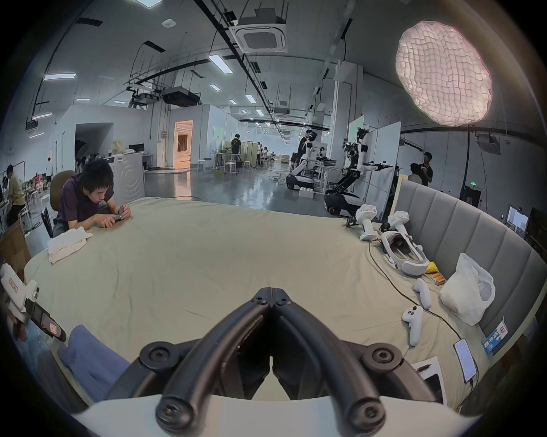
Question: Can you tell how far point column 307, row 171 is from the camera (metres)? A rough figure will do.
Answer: 4.0 metres.

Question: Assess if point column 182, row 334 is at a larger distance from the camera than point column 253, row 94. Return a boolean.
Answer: False

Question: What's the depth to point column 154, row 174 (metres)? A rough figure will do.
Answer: 4.7 metres.

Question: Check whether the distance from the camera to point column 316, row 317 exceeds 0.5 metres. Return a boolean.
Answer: False

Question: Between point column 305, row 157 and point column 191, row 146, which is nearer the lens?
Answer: Point column 305, row 157.

